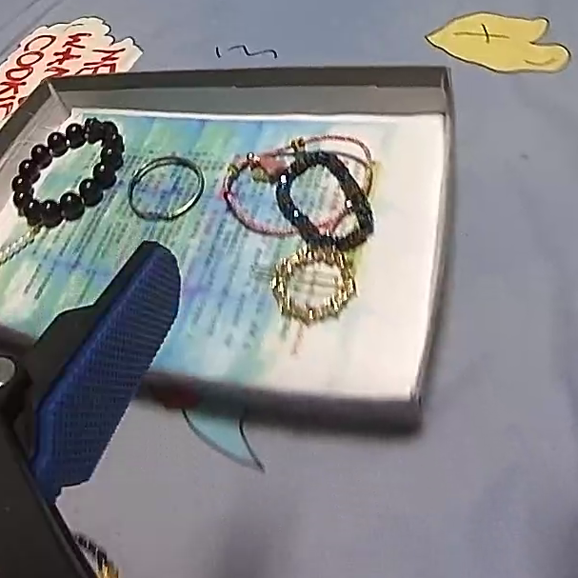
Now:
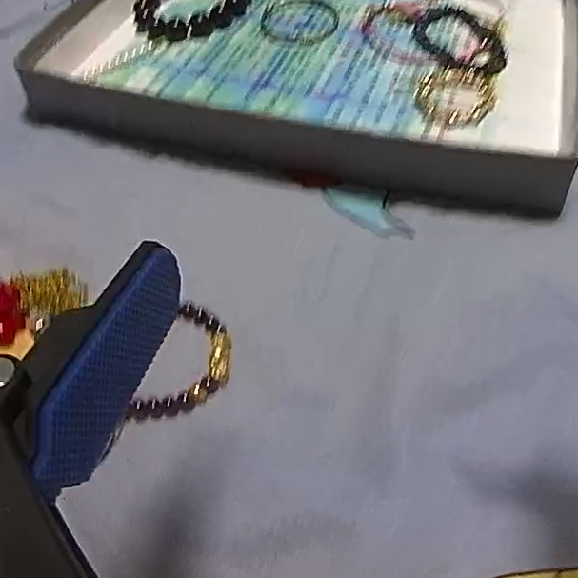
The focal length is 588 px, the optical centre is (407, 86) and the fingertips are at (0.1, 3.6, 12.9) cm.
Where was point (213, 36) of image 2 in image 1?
[85, 216]
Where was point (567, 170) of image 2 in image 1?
[413, 401]
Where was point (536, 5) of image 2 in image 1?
[414, 133]
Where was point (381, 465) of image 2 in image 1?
out of view
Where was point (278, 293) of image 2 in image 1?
[150, 531]
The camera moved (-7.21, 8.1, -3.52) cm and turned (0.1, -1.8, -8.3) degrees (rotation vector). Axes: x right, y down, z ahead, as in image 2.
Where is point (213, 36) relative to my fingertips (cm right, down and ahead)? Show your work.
Match in image 1: (85, 216)
Lens distortion: too large to triangulate
Depth: about 34.7 cm
Right of the camera: about -11.9 cm
Down from the camera: about -3.1 cm
Offset = (right, down, depth) - fingertips = (-11.9, -3.1, 34.7) - (0.1, 3.6, 12.9) = (-12.0, -6.7, 21.8) cm
Is that point where the fingertips would close? no
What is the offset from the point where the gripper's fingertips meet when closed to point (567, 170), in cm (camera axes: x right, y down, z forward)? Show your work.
Match in image 1: (413, 401)
Lens distortion: too large to triangulate
Depth: about 22.0 cm
Right of the camera: about 6.2 cm
Down from the camera: about 3.3 cm
Offset = (right, down, depth) - fingertips = (6.2, 3.3, 22.0) - (0.1, 3.6, 12.9) = (6.1, -0.3, 9.1) cm
Is that point where the fingertips would close? no
